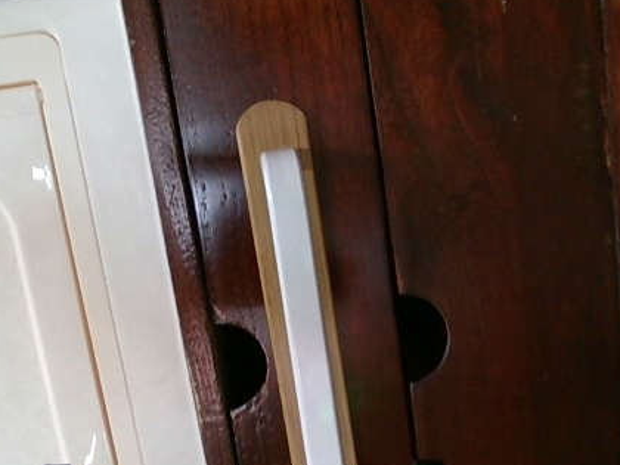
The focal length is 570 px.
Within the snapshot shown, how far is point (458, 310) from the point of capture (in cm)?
25.1

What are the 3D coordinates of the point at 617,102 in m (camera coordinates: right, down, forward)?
(0.128, -0.054, 0.246)

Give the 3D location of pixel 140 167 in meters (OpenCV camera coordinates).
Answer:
(-0.070, -0.027, 0.235)

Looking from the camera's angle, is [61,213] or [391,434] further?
[391,434]

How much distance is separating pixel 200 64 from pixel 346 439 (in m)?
0.164

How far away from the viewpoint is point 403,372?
9.95 inches

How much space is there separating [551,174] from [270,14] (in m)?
0.134

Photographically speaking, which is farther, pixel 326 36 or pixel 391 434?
pixel 391 434

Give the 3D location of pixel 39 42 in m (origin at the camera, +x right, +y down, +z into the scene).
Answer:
(-0.108, -0.076, 0.225)

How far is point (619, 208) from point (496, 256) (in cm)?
5.6

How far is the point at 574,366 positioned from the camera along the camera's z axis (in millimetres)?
260

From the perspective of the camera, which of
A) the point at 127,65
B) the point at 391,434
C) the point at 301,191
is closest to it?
the point at 301,191

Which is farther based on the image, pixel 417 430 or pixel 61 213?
pixel 417 430

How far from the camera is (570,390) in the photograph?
0.856 ft

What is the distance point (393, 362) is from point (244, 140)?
115 mm

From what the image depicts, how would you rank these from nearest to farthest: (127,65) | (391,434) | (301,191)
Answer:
(301,191), (127,65), (391,434)

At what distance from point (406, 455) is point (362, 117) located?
0.151 m

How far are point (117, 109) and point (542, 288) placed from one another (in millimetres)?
196

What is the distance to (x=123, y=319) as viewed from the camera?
24.3 cm

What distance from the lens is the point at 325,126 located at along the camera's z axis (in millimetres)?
238

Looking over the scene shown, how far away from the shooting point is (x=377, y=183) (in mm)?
242

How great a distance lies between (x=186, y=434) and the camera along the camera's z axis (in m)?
0.252

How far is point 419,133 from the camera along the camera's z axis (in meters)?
0.240
